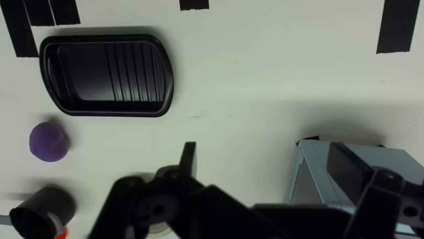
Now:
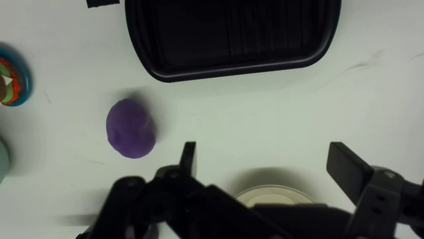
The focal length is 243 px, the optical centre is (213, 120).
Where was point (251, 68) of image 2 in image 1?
[123, 114]
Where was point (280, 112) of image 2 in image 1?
[150, 139]
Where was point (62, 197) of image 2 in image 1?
[4, 180]
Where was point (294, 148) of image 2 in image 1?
[161, 161]
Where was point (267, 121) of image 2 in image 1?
[142, 144]
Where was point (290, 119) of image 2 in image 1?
[156, 143]
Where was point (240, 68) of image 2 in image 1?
[117, 113]
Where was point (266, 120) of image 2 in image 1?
[141, 143]
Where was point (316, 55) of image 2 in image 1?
[161, 111]
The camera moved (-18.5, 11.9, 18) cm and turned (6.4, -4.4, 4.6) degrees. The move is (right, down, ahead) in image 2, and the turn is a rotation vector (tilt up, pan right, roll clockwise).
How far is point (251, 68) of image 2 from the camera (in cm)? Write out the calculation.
Match in image 1: (123, 114)
Lens distortion: small
With the camera's turn undone = (123, 114) rotated by (-6.4, 4.4, -4.6) degrees = (144, 147)
Parallax in x = 144 - 251 = -107 px
Pixels from centre = 144 - 213 = -69 px
Depth = (focal length · move right - pixels from centre · move ahead) / parallax = (243 · (-18.5) - (-69) · 18) / (-107) = (-4495.5 - (-1242)) / (-107) = -3253.5 / (-107) = 30.4 cm
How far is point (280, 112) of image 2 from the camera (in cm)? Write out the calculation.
Match in image 1: (150, 139)
Lens distortion: small
With the camera's turn undone = (150, 139) rotated by (-6.4, 4.4, -4.6) degrees = (172, 170)
Parallax in x = 172 - 280 = -108 px
Pixels from centre = 172 - 213 = -41 px
Depth = (focal length · move right - pixels from centre · move ahead) / parallax = (243 · (-18.5) - (-41) · 18) / (-108) = (-4495.5 - (-738)) / (-108) = -3757.5 / (-108) = 34.8 cm
